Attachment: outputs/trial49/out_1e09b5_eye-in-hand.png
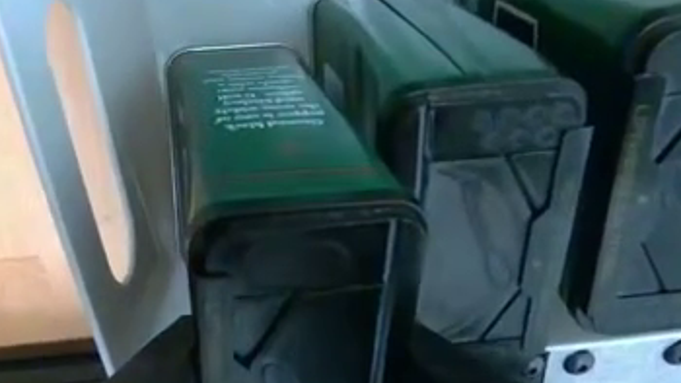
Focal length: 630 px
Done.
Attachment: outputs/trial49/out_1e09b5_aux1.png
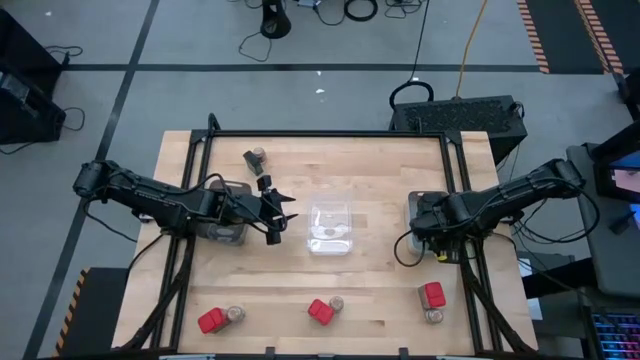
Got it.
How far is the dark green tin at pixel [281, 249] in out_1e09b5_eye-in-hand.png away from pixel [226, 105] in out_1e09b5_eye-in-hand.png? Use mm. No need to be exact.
Approx. 39 mm

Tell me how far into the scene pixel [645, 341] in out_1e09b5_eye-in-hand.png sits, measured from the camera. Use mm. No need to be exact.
Approx. 208 mm

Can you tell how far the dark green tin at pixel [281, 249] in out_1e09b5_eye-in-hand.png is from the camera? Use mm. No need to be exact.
Approx. 78 mm

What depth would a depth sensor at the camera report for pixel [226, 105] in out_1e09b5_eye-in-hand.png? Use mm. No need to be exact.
Approx. 108 mm

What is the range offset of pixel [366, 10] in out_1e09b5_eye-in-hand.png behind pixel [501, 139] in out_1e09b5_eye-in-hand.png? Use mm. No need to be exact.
Approx. 36 mm

